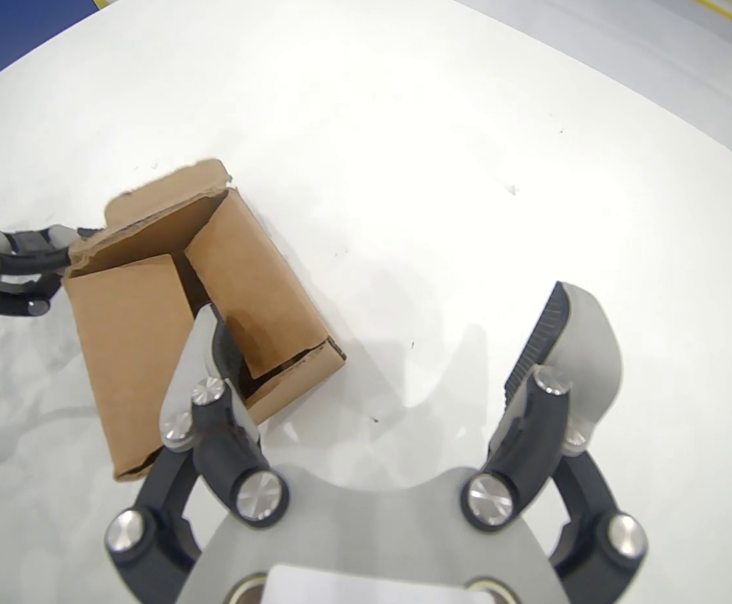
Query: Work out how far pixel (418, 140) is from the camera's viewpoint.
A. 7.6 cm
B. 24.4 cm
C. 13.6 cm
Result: B
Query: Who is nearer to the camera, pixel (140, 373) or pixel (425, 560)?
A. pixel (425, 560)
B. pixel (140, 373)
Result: A
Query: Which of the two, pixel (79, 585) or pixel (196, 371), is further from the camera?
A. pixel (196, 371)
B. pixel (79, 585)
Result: B
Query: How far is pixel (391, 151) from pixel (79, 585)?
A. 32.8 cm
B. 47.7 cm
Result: A
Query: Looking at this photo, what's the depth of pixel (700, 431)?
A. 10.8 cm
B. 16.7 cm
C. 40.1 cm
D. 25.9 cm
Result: B
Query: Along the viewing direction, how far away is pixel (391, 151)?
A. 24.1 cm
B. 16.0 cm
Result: A
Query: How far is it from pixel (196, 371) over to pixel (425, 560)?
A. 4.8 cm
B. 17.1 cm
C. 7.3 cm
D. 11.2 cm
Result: C
